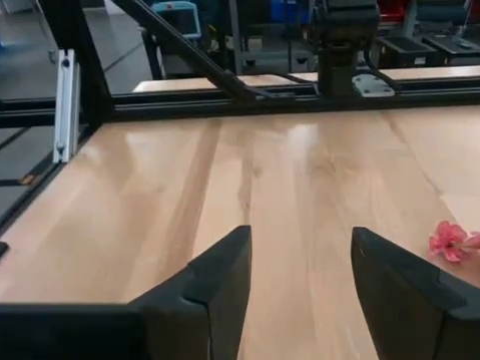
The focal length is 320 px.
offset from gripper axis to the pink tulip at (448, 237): Right by 5 inches and down by 3 inches.
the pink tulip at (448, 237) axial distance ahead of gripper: 5 inches.
